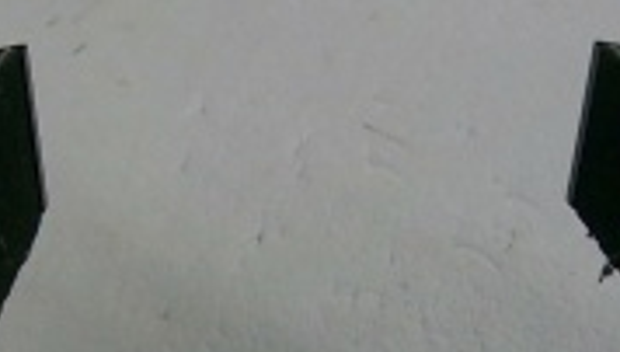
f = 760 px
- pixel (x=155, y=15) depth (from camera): 21.8 cm
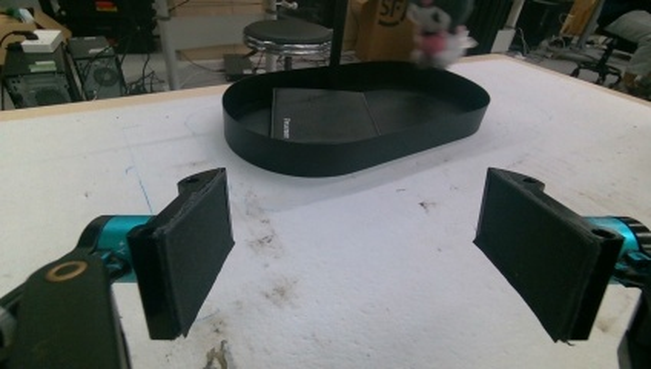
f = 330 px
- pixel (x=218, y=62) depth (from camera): 238.2 cm
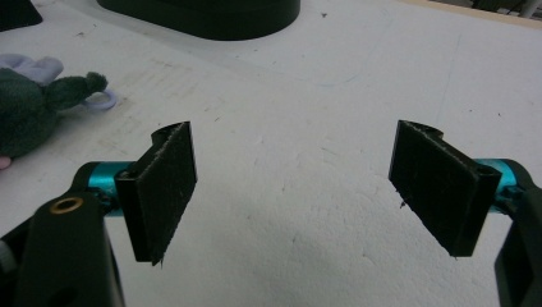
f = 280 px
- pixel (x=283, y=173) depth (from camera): 18.1 cm
